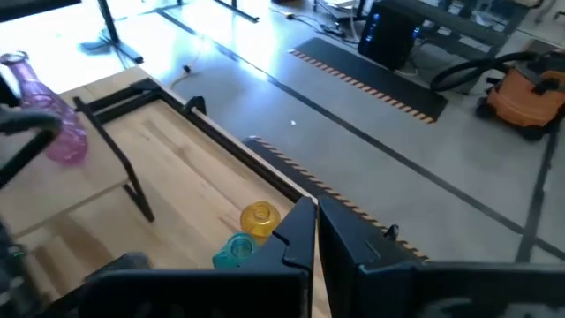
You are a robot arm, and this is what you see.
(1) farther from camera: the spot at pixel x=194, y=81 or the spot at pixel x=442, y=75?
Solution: the spot at pixel x=442, y=75
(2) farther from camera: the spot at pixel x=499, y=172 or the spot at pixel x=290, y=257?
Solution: the spot at pixel x=499, y=172
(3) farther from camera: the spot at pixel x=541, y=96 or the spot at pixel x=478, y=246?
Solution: the spot at pixel x=541, y=96
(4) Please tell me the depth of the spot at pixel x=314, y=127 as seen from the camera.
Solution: 7.0 feet
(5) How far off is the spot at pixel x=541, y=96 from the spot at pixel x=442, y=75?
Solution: 2.5 feet
